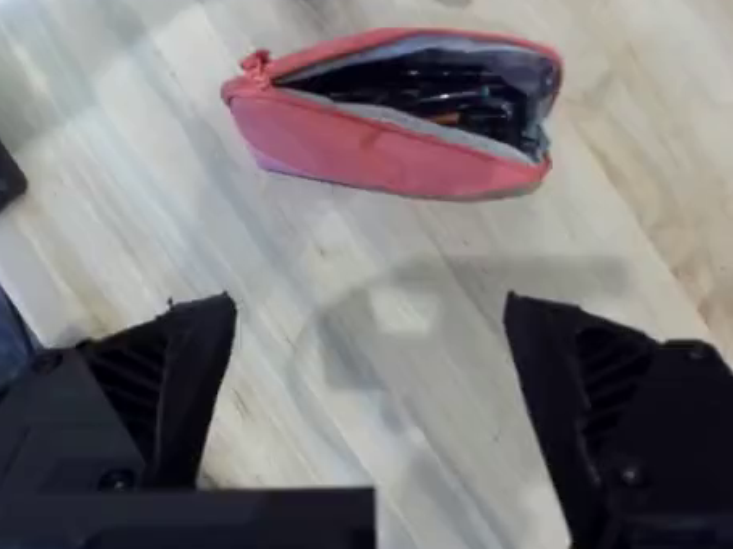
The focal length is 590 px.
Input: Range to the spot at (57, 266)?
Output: The spot at (57, 266) sits about 19.1 in away.
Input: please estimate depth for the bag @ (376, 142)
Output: Approximately 15.0 in.
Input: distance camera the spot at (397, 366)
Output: Approximately 18.4 in.
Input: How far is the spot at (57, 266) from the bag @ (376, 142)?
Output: Somewhere around 11.5 in.
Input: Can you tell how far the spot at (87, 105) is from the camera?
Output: 18.6 in or so.
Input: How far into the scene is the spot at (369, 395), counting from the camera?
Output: Looks like 18.5 in.
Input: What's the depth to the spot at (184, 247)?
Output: Somewhere near 18.7 in.
